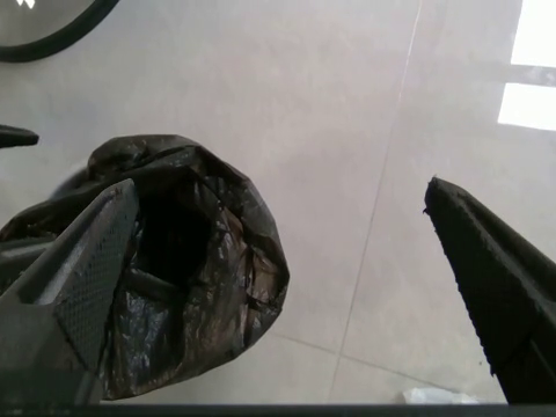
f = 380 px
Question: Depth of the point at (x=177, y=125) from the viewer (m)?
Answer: Maybe 0.621 m.

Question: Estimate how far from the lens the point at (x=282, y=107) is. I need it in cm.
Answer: About 60.0 cm.

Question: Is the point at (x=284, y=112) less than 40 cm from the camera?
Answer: No.

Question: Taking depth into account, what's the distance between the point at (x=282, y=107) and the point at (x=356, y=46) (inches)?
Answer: About 6.0 in apart.

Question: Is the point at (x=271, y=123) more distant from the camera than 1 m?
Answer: No.

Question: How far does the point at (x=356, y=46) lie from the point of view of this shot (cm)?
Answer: About 60.1 cm from the camera.

